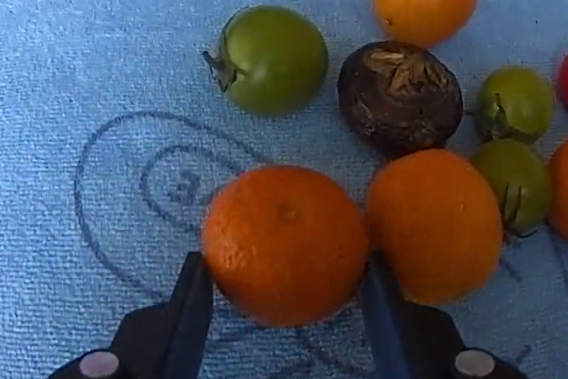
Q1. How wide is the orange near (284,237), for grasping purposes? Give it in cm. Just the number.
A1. 3.6

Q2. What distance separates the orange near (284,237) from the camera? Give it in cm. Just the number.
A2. 10.8

